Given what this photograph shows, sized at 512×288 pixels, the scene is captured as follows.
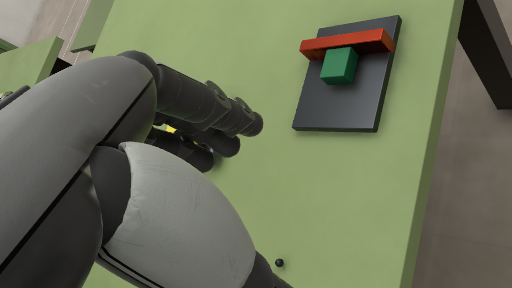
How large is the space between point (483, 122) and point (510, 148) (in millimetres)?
109

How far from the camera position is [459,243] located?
1.156 metres

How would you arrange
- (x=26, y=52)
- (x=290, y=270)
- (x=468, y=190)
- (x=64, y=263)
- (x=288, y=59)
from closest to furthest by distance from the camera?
1. (x=64, y=263)
2. (x=290, y=270)
3. (x=288, y=59)
4. (x=468, y=190)
5. (x=26, y=52)

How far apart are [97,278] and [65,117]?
88.9cm

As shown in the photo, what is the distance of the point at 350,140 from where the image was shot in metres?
0.605

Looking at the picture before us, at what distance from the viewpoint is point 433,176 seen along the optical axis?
1.268 meters

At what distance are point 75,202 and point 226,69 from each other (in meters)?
0.805

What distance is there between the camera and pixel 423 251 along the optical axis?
1.207 metres

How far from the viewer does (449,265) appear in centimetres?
115.1

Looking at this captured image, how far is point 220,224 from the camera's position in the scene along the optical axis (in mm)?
84

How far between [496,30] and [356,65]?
50.3cm

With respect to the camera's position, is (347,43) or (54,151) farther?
(347,43)

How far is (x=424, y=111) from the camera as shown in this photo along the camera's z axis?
0.550 meters

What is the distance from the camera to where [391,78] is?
60.0 centimetres

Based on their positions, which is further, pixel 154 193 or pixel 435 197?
pixel 435 197

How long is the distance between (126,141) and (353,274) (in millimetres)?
494

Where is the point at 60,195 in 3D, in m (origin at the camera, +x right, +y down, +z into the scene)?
(-0.029, 0.008, 0.064)

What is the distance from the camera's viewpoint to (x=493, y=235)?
1.111 m

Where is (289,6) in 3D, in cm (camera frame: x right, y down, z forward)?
(6.3, -25.8, 80.2)

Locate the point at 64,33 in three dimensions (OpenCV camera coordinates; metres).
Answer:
(-1.739, -1.003, 3.884)

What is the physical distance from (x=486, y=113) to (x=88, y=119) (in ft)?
4.447

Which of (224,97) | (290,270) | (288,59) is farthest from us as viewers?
(288,59)

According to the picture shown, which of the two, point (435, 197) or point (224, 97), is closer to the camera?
point (224, 97)
